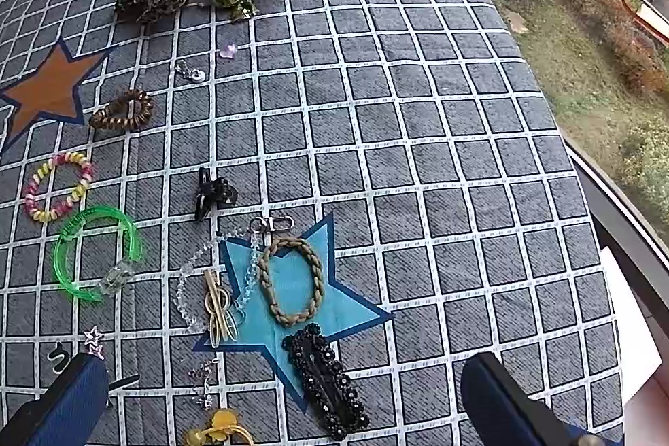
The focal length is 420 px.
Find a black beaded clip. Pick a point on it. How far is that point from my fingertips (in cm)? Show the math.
Where the fingertips would meet: at (286, 353), depth ≈ 12.9 cm
Black beaded clip: at (327, 381), depth ≈ 26.8 cm
Forward = object depth - fingertip depth = 26.8 - 12.9 = 13.9 cm
Right of the fingertips ≈ 2.9 cm
Down from the fingertips ≈ 5.9 cm
Distance = sqrt(forward^2 + right^2 + down^2) = sqrt(13.9^2 + 2.9^2 + 5.9^2) = 15.4 cm
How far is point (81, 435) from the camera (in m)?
0.090
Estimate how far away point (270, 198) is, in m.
0.321
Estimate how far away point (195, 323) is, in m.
0.291
